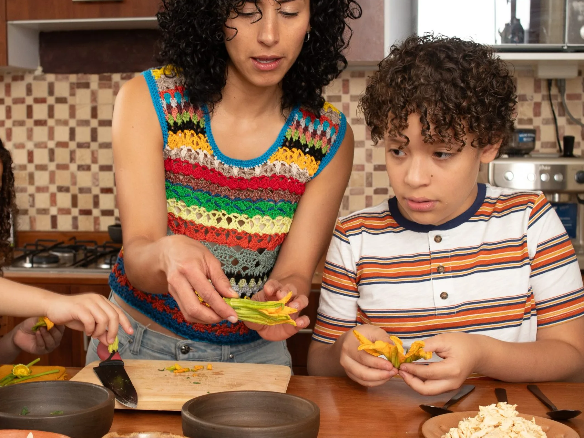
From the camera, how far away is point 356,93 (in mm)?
3136

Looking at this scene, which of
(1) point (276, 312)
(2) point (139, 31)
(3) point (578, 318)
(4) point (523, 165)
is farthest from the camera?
(2) point (139, 31)

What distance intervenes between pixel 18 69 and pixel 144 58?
0.54 meters

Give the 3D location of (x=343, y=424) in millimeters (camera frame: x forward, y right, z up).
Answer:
(1138, 77, -308)

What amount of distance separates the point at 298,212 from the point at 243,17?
45 centimetres

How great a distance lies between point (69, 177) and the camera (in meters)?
3.27

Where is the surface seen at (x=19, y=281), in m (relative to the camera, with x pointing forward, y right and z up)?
(2.71, -0.99, -0.23)

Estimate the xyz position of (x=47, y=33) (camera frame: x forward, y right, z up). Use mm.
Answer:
(3195, -1057, 801)

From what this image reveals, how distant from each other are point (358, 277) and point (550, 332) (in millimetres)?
399

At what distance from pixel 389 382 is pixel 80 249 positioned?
1.98 m

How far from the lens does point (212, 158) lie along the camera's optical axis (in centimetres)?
160

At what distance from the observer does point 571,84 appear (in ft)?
9.96

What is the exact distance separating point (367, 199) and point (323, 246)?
1540 millimetres

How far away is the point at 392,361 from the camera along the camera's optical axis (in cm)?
122

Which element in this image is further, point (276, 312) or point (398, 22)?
point (398, 22)

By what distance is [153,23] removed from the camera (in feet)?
9.87

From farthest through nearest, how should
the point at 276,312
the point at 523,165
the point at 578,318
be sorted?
the point at 523,165 → the point at 578,318 → the point at 276,312

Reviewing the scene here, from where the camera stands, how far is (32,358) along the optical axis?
263cm

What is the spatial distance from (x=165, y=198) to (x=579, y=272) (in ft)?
2.90

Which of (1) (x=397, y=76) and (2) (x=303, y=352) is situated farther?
(2) (x=303, y=352)

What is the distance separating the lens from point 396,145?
1.45 meters

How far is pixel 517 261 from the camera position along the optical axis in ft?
5.11

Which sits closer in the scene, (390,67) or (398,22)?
(390,67)
